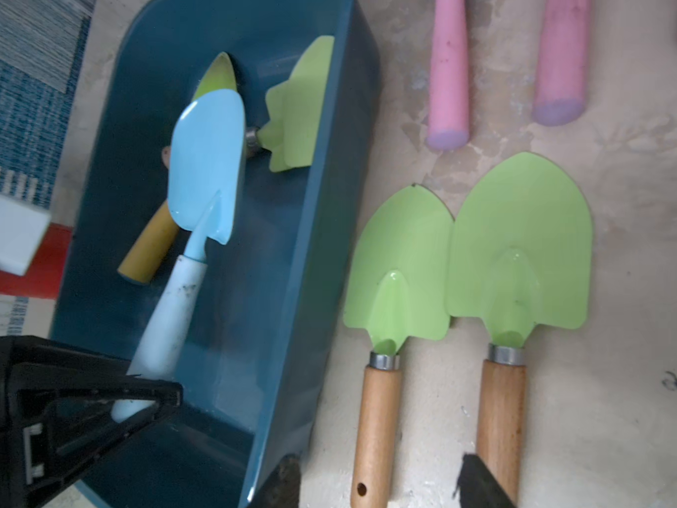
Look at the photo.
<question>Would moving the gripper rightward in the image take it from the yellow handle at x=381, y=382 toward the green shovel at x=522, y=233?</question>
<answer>yes</answer>
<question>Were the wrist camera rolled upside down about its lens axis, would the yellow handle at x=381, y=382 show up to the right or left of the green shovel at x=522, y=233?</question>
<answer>right</answer>
